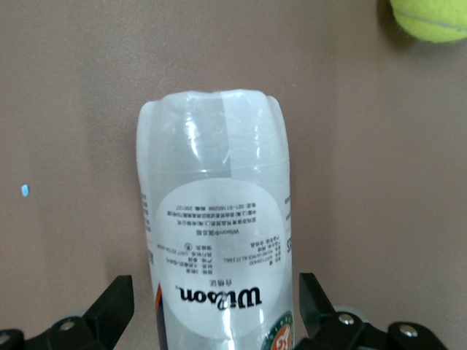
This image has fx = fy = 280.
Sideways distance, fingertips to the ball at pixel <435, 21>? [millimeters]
115 mm to the right

